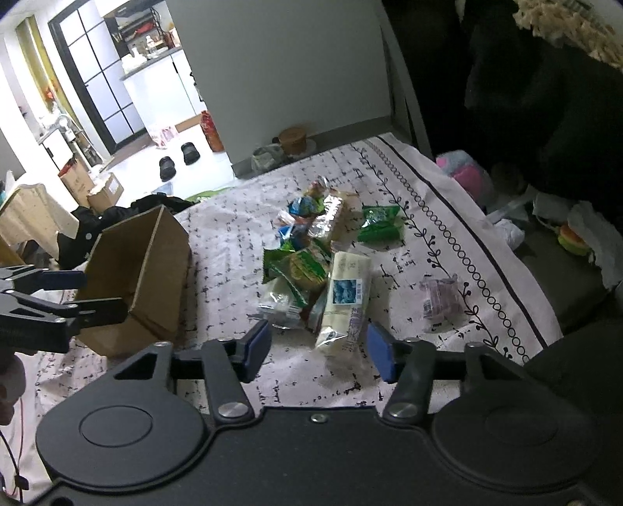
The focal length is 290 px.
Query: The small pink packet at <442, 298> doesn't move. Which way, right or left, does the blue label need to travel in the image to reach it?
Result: right
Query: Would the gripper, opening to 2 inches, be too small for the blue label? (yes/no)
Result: no
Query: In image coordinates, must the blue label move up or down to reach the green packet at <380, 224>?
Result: up
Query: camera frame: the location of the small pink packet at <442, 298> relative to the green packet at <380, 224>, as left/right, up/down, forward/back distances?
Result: 2.0 inches right, 3.4 inches down and 3.2 inches back
